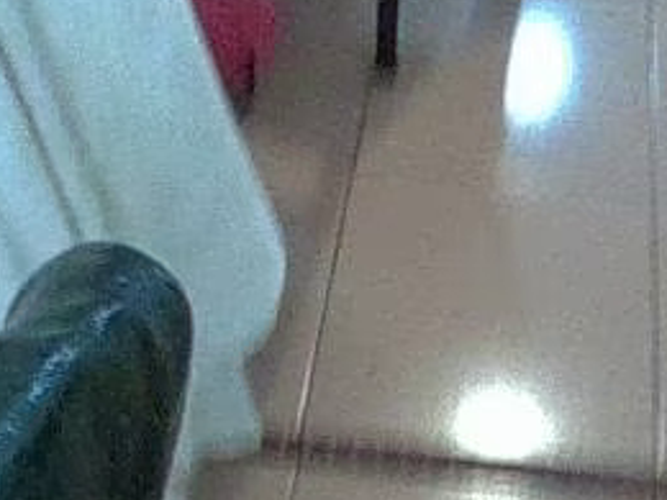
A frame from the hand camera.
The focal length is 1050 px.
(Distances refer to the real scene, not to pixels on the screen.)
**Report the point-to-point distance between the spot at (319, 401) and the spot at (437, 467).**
Close to 11.3 cm.

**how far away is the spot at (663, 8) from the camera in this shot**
That's 107.0 cm.

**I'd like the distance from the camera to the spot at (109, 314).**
About 8.8 cm from the camera.

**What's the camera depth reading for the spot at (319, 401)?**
I'd estimate 86.7 cm.

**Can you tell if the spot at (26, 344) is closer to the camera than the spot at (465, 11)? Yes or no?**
yes

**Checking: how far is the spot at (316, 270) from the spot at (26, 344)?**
85.2 cm

